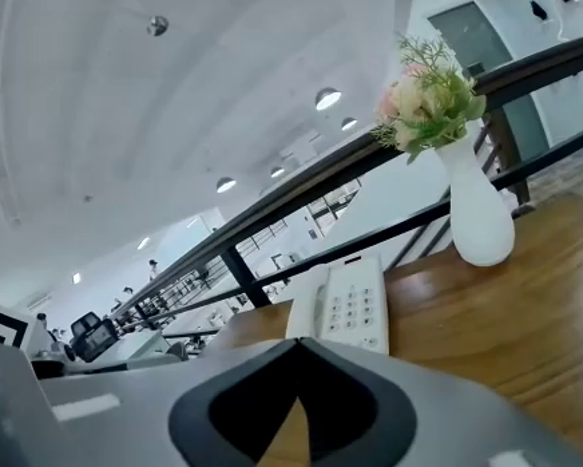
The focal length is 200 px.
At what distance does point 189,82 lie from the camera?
282.0 cm

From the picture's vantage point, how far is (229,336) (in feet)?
1.995

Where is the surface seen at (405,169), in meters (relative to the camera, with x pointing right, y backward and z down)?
(1.128, -1.800, -0.650)

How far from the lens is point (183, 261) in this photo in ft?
2.906

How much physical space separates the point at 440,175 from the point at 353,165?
174.2 centimetres

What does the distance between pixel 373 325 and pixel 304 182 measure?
41.4 centimetres

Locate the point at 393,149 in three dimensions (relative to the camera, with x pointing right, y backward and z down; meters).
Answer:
(0.253, -0.453, -0.213)

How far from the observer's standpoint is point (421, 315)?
289 mm

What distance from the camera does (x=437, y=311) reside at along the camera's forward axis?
27.4 cm

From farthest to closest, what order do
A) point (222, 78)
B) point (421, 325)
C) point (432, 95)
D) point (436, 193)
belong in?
point (222, 78) > point (436, 193) > point (421, 325) > point (432, 95)

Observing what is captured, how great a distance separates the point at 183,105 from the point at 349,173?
4066mm

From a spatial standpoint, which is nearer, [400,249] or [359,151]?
[359,151]

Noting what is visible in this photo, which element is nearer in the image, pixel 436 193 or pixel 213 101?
pixel 436 193

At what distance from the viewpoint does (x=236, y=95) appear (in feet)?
11.854

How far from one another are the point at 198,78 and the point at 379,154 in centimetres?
388.8

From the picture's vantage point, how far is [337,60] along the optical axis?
11.236 ft

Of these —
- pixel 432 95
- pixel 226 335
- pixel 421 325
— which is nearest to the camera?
pixel 432 95

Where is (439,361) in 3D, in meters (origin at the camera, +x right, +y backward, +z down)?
(0.191, -0.197, 0.166)

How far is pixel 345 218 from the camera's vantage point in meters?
1.958

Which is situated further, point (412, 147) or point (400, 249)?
point (400, 249)

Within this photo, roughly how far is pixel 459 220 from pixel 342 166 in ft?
1.016

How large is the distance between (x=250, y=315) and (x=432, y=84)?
30.44 inches

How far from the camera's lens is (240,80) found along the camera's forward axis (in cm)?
333.4
